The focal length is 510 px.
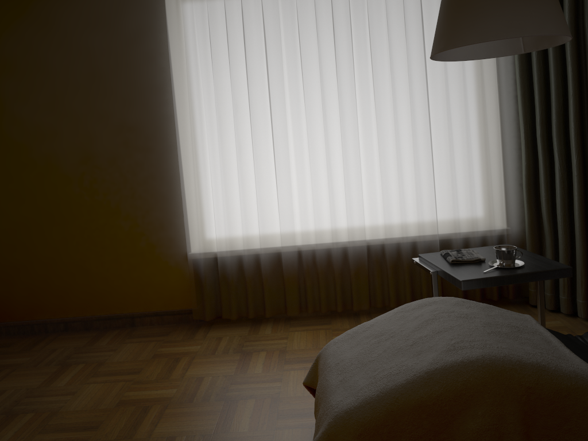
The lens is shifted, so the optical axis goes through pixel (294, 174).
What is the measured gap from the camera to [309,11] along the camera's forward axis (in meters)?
3.17

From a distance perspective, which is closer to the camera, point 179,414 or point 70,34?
point 179,414

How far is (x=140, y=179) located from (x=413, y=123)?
1809 millimetres

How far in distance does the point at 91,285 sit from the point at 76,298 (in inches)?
5.8

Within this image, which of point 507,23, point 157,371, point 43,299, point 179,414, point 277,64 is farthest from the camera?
point 43,299

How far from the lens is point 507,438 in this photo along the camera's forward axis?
4.54ft

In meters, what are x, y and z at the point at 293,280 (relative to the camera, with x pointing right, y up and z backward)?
(0.00, -0.68, -3.26)

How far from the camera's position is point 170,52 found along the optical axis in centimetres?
322

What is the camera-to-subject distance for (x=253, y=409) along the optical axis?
88.0 inches

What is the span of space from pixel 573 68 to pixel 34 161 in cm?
336

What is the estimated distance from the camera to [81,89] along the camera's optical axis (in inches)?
132

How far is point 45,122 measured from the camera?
3371mm

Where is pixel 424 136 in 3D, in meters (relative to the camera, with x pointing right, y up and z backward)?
(0.82, 0.24, -3.18)

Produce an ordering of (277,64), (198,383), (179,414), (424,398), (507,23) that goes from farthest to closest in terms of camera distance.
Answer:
(277,64), (198,383), (179,414), (507,23), (424,398)

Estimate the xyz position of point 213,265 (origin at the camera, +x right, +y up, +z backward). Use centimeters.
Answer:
(-53, -60, -333)

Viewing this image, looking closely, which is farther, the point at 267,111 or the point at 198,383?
the point at 267,111

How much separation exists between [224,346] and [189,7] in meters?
2.09

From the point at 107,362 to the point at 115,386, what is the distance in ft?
1.14

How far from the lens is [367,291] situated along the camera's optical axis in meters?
3.25

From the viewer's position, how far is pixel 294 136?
322 cm

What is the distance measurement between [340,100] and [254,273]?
124cm

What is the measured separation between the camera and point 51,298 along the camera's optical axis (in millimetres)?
3457

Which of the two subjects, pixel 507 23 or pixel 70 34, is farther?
pixel 70 34
